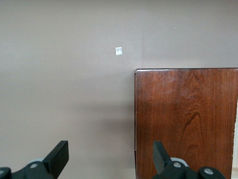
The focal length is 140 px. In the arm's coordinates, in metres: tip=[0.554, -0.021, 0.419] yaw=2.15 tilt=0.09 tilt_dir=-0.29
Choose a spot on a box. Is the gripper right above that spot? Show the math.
Box: at (185, 119)
Going straight down, the gripper lands at: (125, 90)
Error right in the picture ≈ 0.165 m
Error up in the picture ≈ -0.047 m
Picture right, in the arm's axes = (cos(yaw), sin(yaw)) = (cos(2.15), sin(2.15)) = (-0.547, 0.837)
Picture up, in the arm's axes = (-sin(yaw), cos(yaw)) = (-0.837, -0.547)
Move = error right × picture right + error up × picture up = 0.165 × (-0.547, 0.837) + (-0.047) × (-0.837, -0.547) = (-0.051, 0.164) m
Target = tip + move = (0.554, -0.021) + (-0.051, 0.164) = (0.503, 0.143) m
Distance to move = √((-0.051)² + 0.164²) = 0.172 m
Lined up (within 0.02 m)? 0.172 ≥ 0.02, so no
